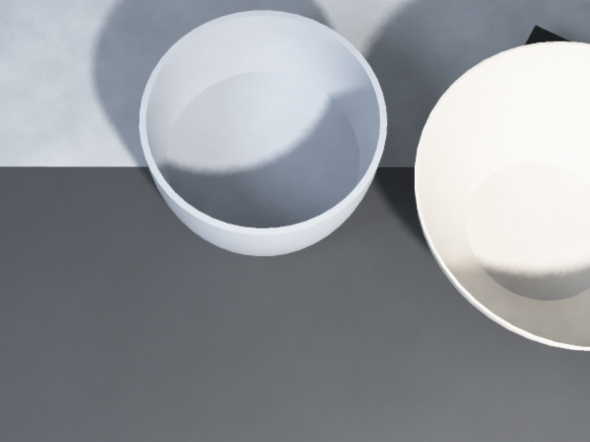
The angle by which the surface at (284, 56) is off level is 82 deg.
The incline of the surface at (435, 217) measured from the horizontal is 57 deg.
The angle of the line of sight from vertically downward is 19 deg.
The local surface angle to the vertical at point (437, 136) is 24 deg.
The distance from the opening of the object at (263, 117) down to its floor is 54mm.
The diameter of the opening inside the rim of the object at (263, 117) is 122mm.
